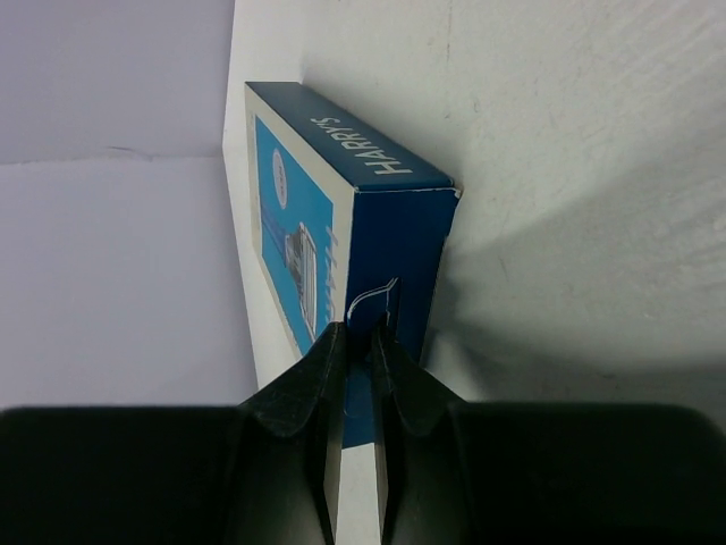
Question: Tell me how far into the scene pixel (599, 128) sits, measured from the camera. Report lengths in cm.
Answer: Maybe 8.8 cm.

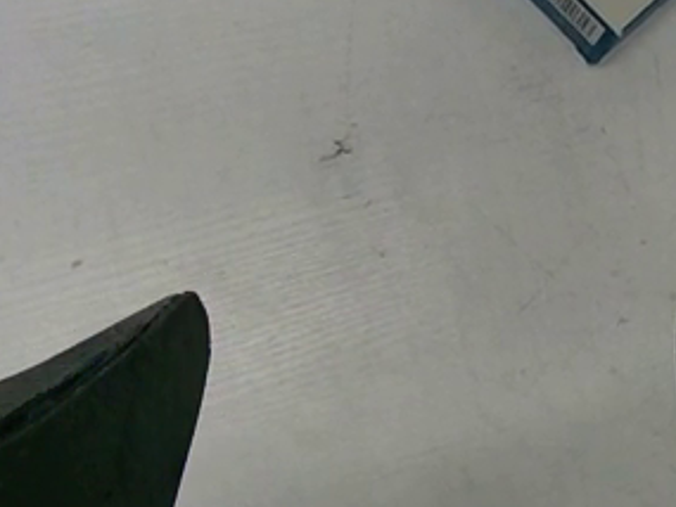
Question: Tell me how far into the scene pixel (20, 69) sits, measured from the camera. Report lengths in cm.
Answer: Maybe 37.5 cm.

